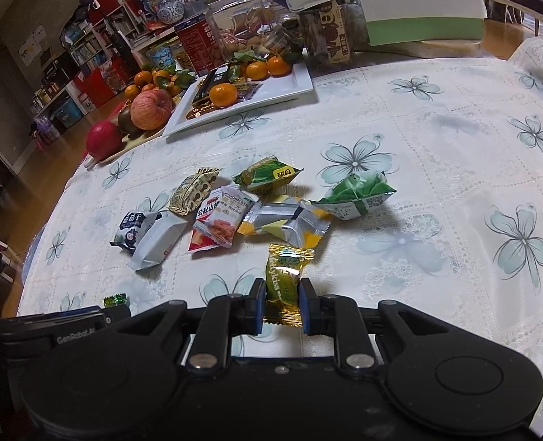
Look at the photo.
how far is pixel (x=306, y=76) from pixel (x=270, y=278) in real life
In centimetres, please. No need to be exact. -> ~33cm
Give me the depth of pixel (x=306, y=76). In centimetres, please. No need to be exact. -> ~36cm
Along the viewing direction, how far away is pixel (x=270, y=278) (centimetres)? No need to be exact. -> ~14cm
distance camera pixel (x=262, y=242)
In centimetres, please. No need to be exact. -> ~24cm
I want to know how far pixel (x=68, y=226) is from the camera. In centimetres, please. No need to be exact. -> ~39cm
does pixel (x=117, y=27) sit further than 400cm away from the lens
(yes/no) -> no
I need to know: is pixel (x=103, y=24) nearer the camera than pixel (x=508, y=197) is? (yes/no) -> no
